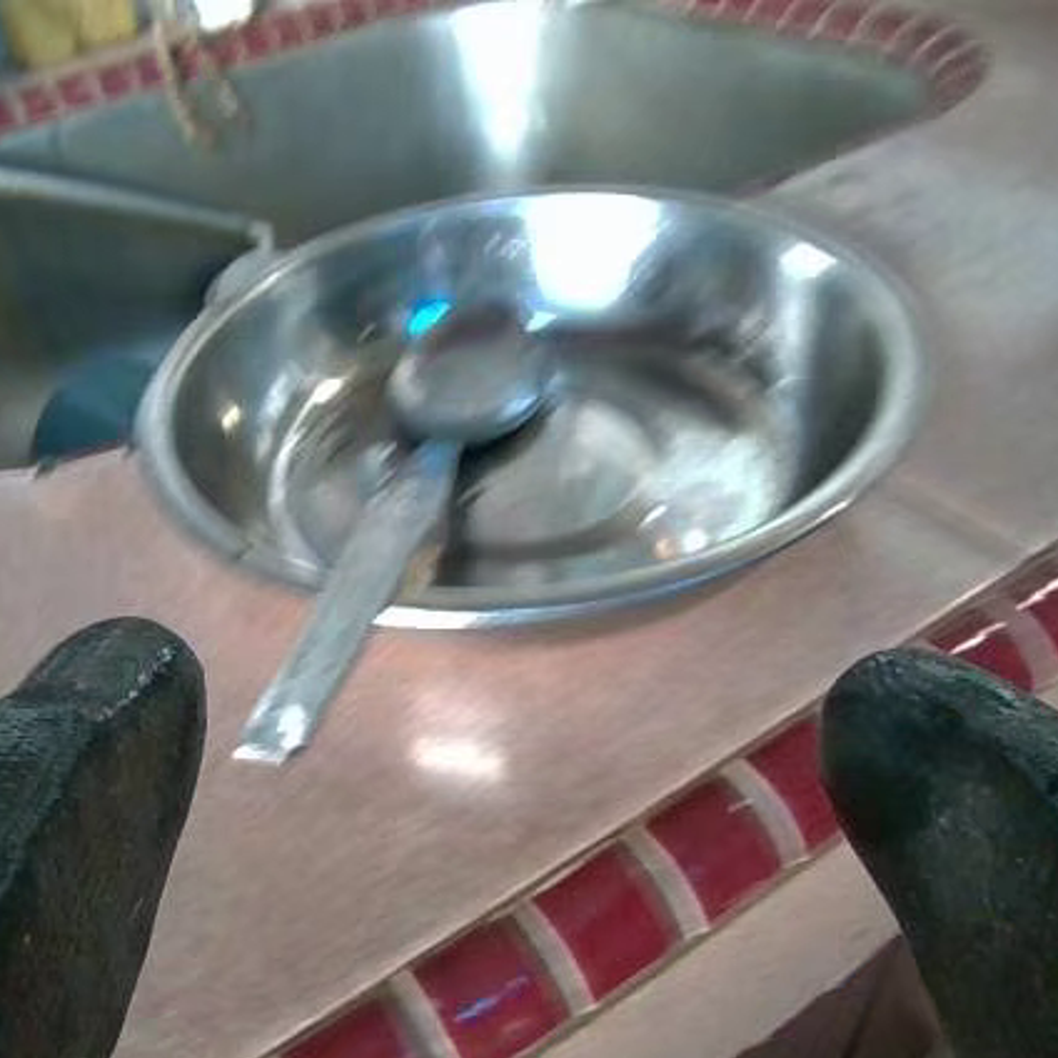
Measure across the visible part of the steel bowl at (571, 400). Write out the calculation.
True size ~ 14.5 cm
Opposite edges: (139, 458), (921, 354)
Size in pixels = sqrt((921 - 139)**2 + (458 - 354)**2) = 789 px
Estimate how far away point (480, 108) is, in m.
0.59
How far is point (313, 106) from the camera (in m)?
0.56
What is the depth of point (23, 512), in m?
0.23
